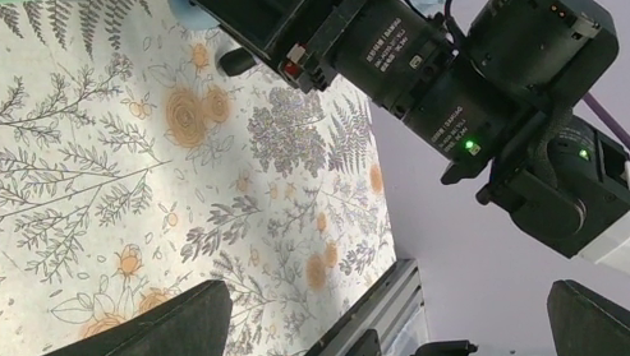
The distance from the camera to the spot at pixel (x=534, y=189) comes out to thirty centimetres.
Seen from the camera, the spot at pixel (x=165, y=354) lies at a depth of eleven centimetres.
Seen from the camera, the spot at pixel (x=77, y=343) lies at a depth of ten centimetres.
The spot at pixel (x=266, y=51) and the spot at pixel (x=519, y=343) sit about sixty-nine centimetres from each other.
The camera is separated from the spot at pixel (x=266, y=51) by thirty-one centimetres.
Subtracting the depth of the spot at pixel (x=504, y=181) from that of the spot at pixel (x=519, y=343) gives fifty centimetres.
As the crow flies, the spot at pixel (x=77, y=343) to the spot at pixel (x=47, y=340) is twenty-three centimetres.
